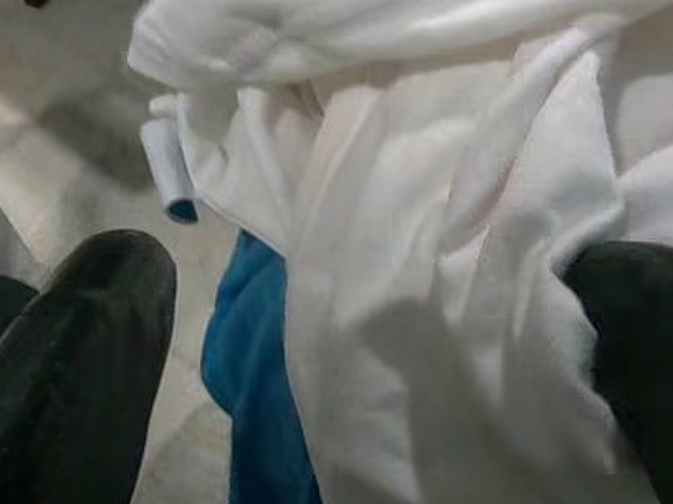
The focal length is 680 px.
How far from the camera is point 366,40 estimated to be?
0.498 ft

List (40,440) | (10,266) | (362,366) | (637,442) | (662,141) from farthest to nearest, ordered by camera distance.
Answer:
(10,266)
(362,366)
(662,141)
(637,442)
(40,440)

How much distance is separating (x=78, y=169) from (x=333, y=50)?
866 millimetres

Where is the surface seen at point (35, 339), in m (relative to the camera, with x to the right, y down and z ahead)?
(-0.031, 0.009, 0.069)

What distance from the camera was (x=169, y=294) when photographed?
102mm

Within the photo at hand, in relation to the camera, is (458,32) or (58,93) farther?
(58,93)

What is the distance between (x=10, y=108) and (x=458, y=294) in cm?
103.3

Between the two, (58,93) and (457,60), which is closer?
(457,60)

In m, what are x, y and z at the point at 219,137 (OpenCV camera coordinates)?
(-0.041, -0.040, 0.234)

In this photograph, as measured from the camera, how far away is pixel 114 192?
93.1 cm

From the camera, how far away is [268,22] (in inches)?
6.74

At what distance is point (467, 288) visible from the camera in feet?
0.349

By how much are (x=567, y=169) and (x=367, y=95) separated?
0.074 metres

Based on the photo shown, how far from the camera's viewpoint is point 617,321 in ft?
0.276

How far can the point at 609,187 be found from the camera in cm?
9.5

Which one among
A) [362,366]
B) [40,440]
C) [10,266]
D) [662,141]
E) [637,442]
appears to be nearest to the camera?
[40,440]

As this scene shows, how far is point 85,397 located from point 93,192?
0.919 meters

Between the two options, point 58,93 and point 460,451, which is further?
point 58,93

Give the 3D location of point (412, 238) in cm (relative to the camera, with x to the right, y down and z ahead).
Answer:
(1.5, -0.3, 12.9)

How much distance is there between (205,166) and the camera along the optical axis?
0.774ft

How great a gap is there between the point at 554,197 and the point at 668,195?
2.0cm

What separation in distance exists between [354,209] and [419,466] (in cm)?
5.5

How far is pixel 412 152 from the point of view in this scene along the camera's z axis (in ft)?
0.454
